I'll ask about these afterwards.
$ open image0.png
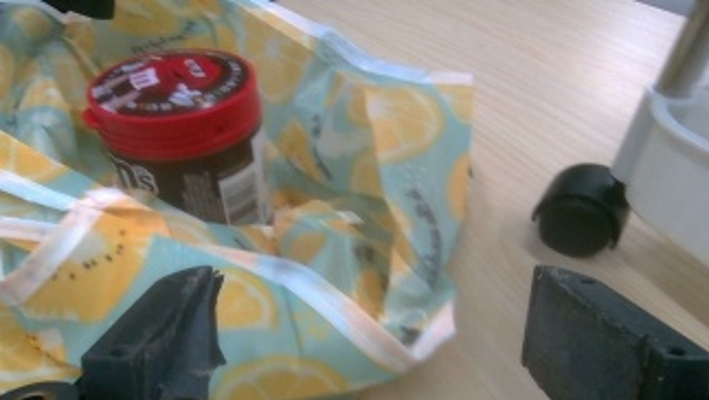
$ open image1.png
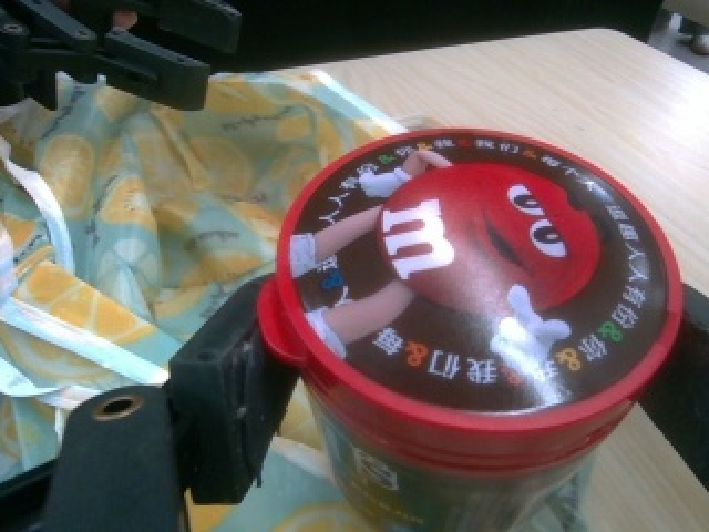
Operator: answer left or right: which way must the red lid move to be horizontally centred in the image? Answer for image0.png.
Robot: right
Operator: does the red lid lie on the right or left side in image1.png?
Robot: right
